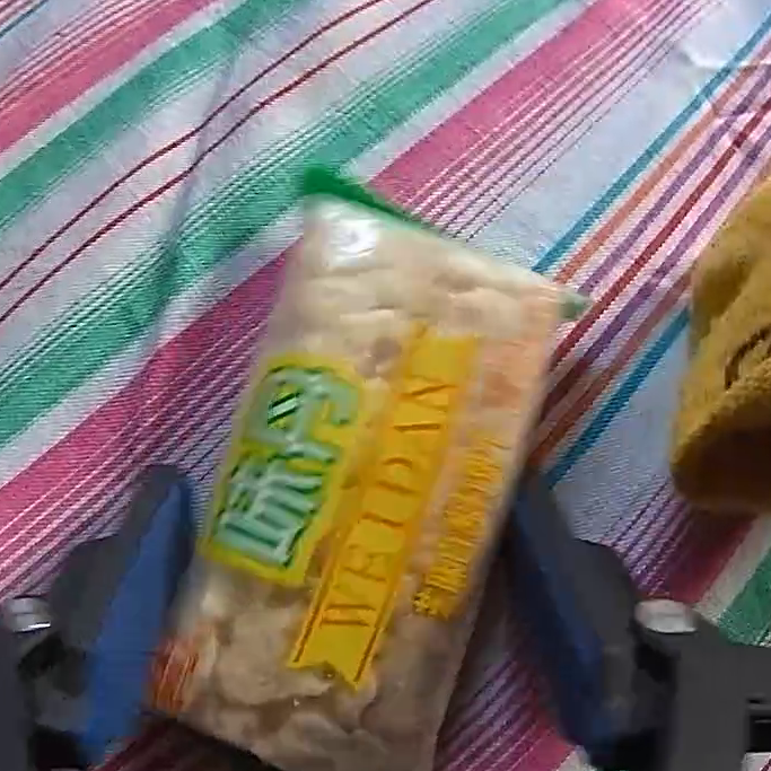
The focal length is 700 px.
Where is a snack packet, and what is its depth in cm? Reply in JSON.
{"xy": [330, 595], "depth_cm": 9.7}
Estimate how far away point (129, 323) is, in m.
0.137
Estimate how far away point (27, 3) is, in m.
0.175
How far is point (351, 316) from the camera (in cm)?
11.0
